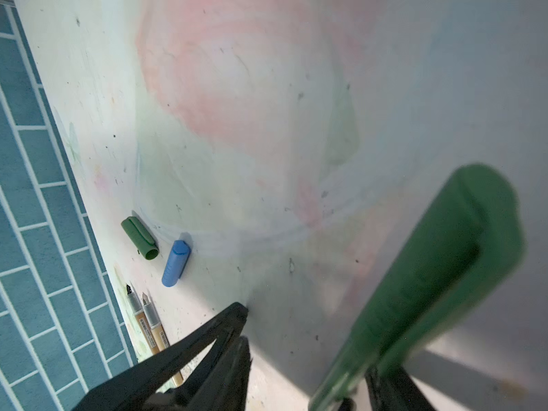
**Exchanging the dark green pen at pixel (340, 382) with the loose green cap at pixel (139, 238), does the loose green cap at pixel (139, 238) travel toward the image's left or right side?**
right

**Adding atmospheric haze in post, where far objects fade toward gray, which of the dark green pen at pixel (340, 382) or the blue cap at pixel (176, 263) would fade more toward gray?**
the blue cap

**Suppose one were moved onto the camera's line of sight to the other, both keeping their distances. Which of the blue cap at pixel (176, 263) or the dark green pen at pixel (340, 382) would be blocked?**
the blue cap

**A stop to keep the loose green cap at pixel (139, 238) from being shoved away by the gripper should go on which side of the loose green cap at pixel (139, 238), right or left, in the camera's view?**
left

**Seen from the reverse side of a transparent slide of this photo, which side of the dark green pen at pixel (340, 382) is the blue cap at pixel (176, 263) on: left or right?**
right

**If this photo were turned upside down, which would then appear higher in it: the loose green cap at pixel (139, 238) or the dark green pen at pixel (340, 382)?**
the dark green pen

